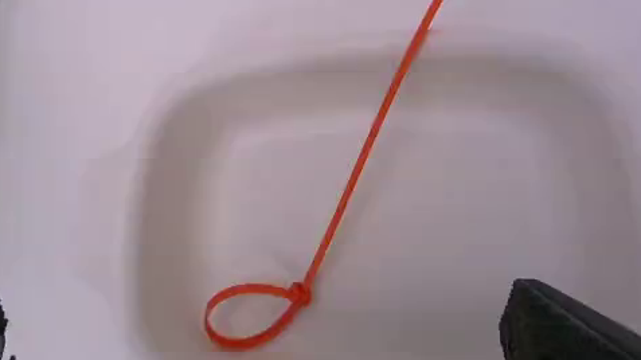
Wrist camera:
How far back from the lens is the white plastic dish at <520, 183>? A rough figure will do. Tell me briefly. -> Close to 21 cm.
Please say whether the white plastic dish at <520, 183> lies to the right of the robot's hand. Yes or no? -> yes
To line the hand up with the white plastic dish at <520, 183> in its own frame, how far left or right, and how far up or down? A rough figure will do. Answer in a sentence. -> Go 11 cm to the right and 4 cm down.
